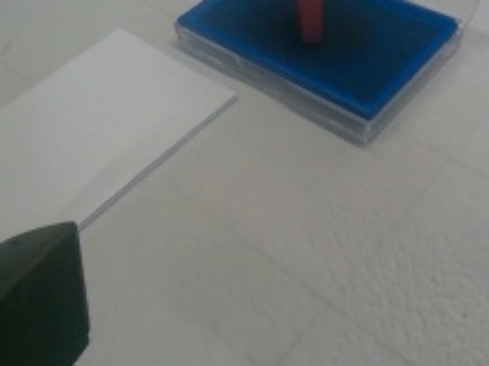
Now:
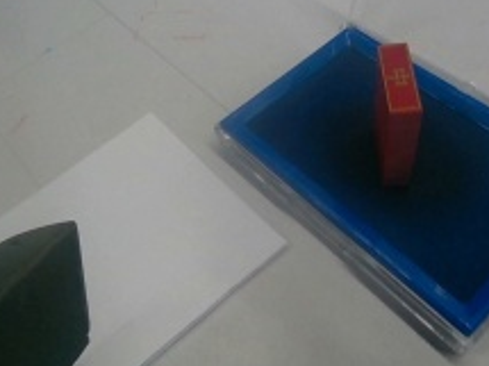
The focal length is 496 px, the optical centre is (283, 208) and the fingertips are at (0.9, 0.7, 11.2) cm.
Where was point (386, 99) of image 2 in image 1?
out of view
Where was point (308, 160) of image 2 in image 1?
[247, 35]
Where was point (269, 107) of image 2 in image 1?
[215, 7]
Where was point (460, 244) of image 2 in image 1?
[359, 70]
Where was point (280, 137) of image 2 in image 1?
[225, 25]
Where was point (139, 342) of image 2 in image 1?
[130, 166]
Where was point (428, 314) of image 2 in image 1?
[340, 115]
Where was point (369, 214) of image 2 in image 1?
[294, 60]
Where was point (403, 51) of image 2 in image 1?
out of view
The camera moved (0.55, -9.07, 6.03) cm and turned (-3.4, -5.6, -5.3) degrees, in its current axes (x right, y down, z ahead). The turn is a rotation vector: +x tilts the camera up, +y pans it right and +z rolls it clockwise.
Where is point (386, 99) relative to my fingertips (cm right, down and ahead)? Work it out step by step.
Match in image 1: out of view, so can't triangulate
Depth: about 16.0 cm
Right of the camera = (x - centre x) * depth / focal length = (386 - 283) * 16.0 / 496 = 3.3 cm
Down from the camera = (y - centre y) * depth / focal length = (99 - 208) * 16.0 / 496 = -3.5 cm
Offset = (right, down, depth) - fingertips = (3.3, -3.5, 16.0) - (0.9, 0.7, 11.2) = (2.4, -4.2, 4.8) cm
Between the fingers? no
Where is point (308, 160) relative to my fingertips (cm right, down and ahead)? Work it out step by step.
Match in image 1: (247, 35)
Lens distortion: small
Without the rotation = (247, 35) rotated by (3.4, 5.6, 5.3) degrees = (313, 1)
Parallax in y = 1 - 160 = -159 px
Pixels from centre = 1 - 208 = -207 px
Depth = (focal length * move down - pixels from centre * move ahead) / parallax = (496 * (-9.07) - (-207) * 6.03) / (-159) = (-4498.72 - (-1248.21)) / (-159) = -3250.51 / (-159) = 20.4 cm
Right of the camera = (x - centre x) * depth / focal length = (308 - 283) * 20.4 / 496 = 1.0 cm
Down from the camera = (y - centre y) * depth / focal length = (160 - 208) * 20.4 / 496 = -2.0 cm
Offset = (right, down, depth) - fingertips = (1.0, -2.0, 20.4) - (0.9, 0.7, 11.2) = (0.1, -2.7, 9.2) cm
Between the fingers? no
